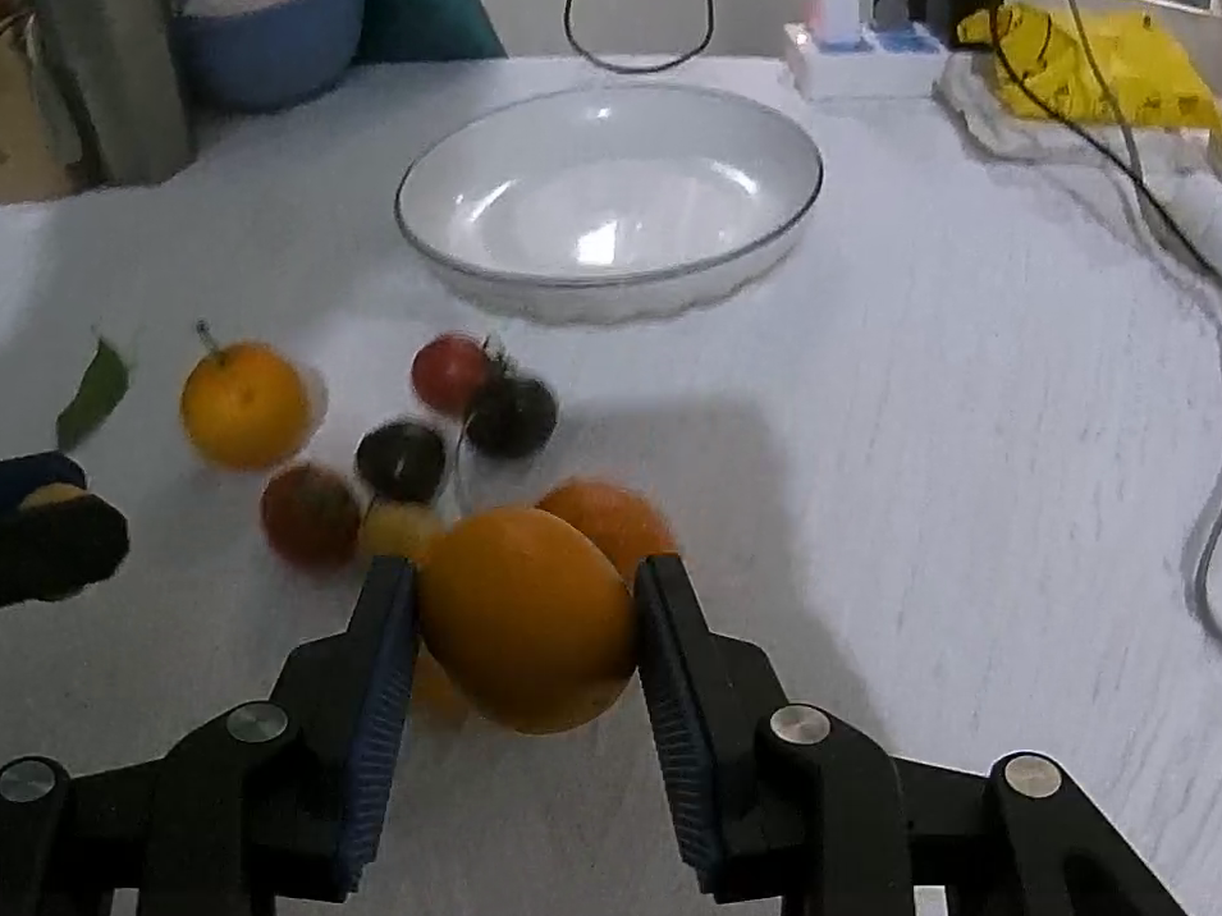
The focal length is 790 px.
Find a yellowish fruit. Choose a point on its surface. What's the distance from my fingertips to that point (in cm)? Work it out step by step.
Where the fingertips would meet: at (530, 584), depth ≈ 12.9 cm
Yellowish fruit: at (523, 608), depth ≈ 10.3 cm
Forward = object depth - fingertip depth = 10.3 - 12.9 = -2.6 cm
Right of the fingertips ≈ -0.1 cm
Down from the fingertips ≈ -0.4 cm
Straight-line distance = √(forward² + right² + down²) = √((-2.6)² + (-0.1)² + (-0.4)²) = 2.6 cm
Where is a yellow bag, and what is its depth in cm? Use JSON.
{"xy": [1143, 60], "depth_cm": 28.7}
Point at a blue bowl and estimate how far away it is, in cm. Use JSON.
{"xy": [261, 42], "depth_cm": 45.5}
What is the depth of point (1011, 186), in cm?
31.3
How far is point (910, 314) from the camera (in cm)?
25.9
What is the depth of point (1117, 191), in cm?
29.6
